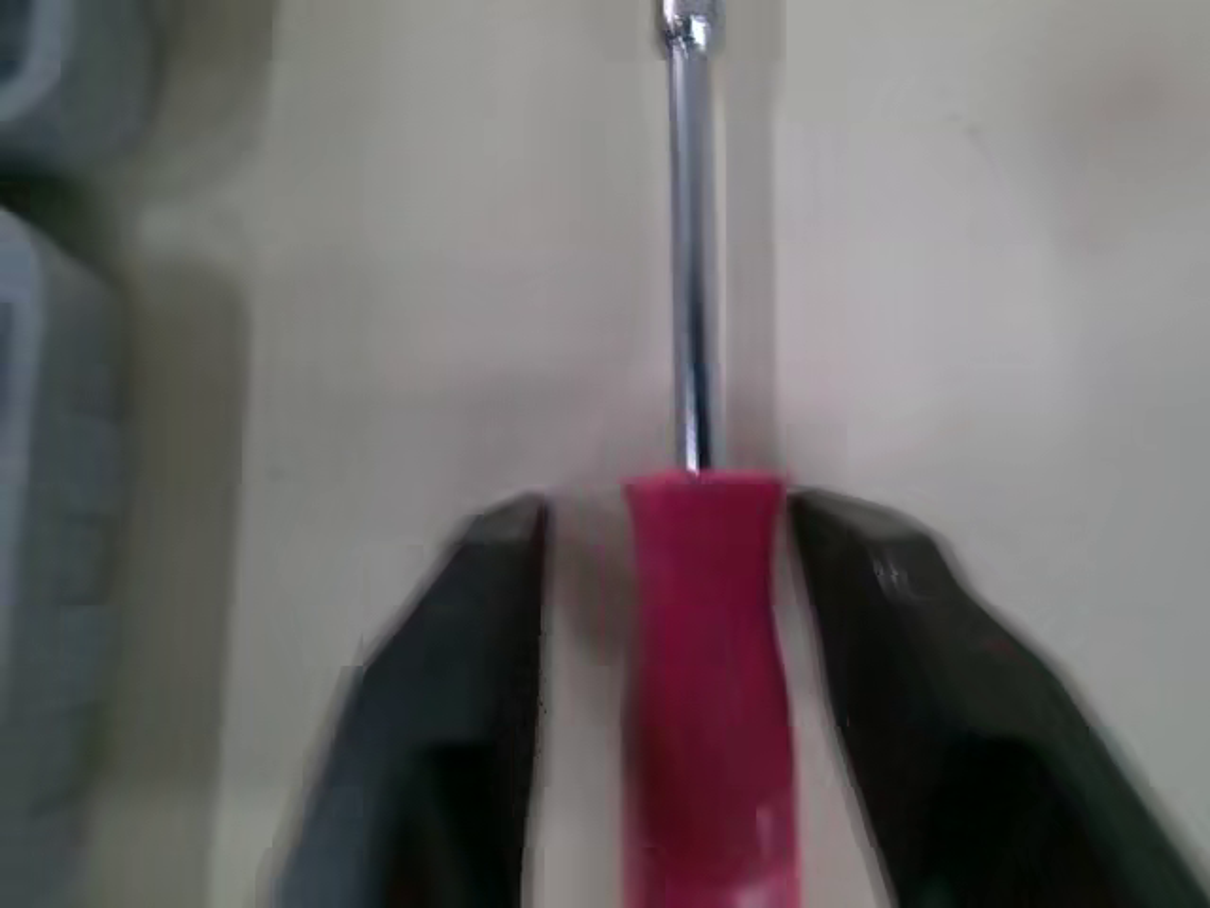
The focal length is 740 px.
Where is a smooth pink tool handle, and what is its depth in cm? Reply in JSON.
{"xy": [711, 842], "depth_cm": 8.3}
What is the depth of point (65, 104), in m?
0.101
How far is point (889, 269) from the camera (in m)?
0.102
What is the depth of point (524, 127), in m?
0.106
